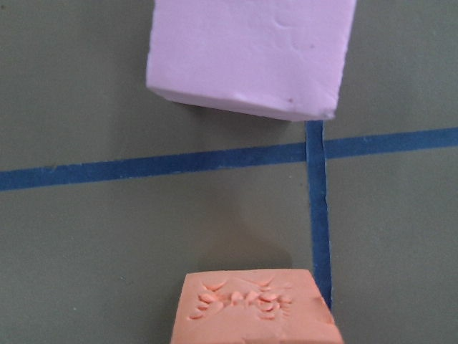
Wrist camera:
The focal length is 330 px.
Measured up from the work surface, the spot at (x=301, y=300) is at 4.7 centimeters.
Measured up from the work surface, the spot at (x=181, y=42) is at 5.9 centimeters.
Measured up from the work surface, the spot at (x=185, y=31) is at 5.9 centimeters.
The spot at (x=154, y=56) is 5.9 centimeters above the work surface.
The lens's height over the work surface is 16.8 centimeters.
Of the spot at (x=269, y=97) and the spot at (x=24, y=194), the spot at (x=269, y=97) is higher.
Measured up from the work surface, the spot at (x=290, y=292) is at 4.2 centimeters.
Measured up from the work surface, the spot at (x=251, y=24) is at 5.9 centimeters.
